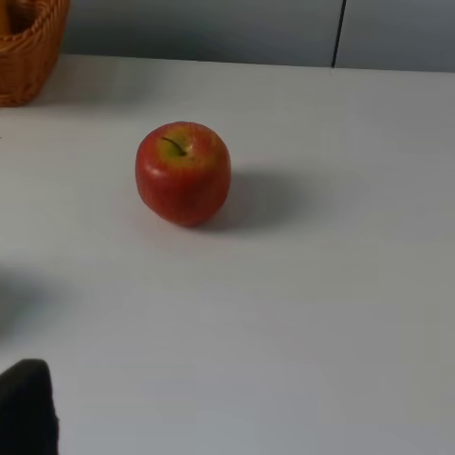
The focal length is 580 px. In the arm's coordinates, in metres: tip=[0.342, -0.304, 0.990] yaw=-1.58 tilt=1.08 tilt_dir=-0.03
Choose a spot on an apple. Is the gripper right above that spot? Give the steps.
Apple: at (182, 172)
Spot straight below the gripper: below the picture
Offset right in the picture ~ -0.041 m
Offset up in the picture ~ 0.264 m
Picture right, in the arm's axes = (cos(yaw), sin(yaw)) = (cos(-1.58), sin(-1.58)) = (-0.009, -1.000)
Picture up, in the arm's axes = (-sin(yaw), cos(yaw)) = (1.000, -0.009)
Move = offset right * picture right + offset up * picture up = -0.041 * (-0.009, -1.000) + 0.264 * (1.000, -0.009) = (0.264, 0.039) m
Goal = tip + move = (0.342, -0.304) + (0.264, 0.039) = (0.606, -0.265) m
Distance to move = sqrt(0.264**2 + 0.039**2) = 0.267 m
Lined up (within 0.02 m)? 0.267 >= 0.02, so no
